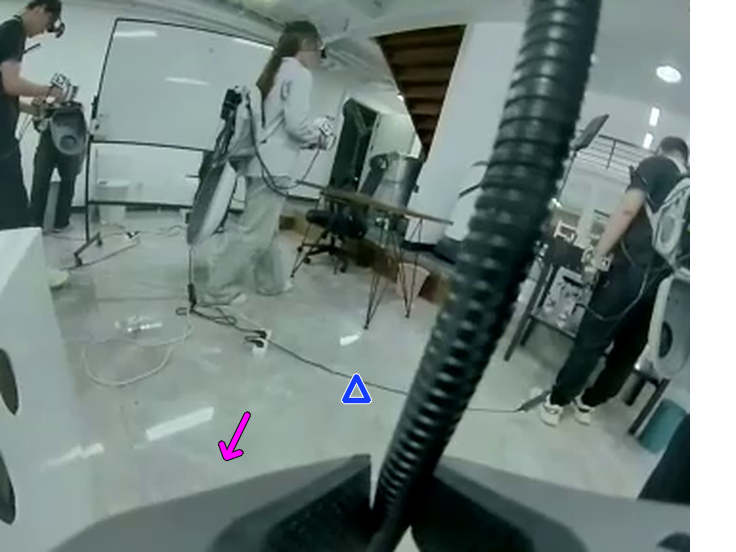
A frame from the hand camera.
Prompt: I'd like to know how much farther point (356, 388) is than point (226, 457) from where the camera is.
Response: 0.41m

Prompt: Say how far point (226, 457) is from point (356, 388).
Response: 0.58m

